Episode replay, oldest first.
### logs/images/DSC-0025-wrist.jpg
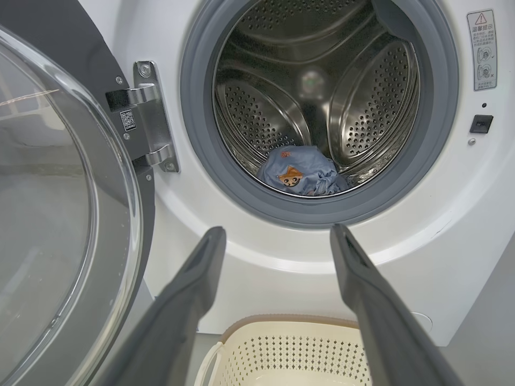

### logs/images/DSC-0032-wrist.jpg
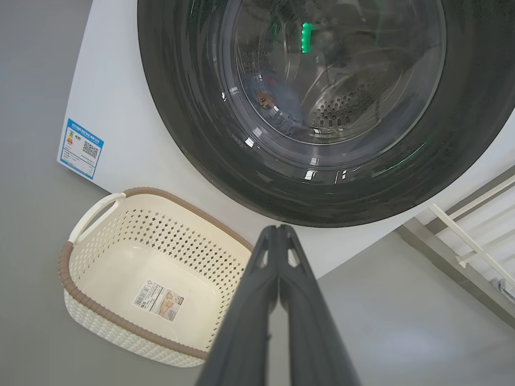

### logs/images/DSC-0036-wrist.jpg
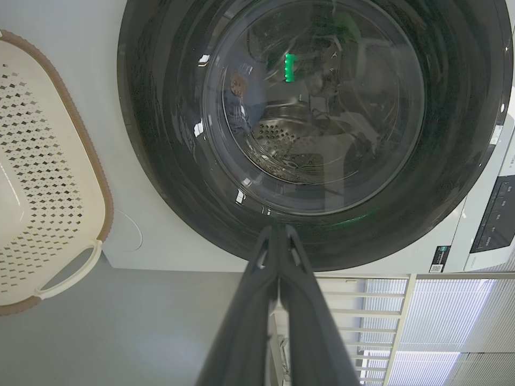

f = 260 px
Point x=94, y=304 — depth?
Roughly 0.561 metres

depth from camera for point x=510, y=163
Roughly 0.309 metres

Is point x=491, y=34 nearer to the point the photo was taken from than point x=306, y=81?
Yes

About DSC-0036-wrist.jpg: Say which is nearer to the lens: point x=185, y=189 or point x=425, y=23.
Point x=425, y=23

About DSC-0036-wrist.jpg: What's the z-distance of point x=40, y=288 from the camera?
Roughly 0.325 metres

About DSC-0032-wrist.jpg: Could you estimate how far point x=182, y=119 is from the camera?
Roughly 0.383 metres

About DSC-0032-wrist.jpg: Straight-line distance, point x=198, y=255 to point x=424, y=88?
Roughly 0.489 metres

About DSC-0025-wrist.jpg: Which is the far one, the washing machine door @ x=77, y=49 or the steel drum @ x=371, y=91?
The steel drum

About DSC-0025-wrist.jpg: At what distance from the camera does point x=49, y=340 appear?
Roughly 0.233 metres

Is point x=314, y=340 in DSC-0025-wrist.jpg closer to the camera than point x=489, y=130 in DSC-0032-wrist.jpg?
No

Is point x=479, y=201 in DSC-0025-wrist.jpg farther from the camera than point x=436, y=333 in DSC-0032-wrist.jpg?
No

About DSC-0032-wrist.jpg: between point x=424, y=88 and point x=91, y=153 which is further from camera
Point x=91, y=153

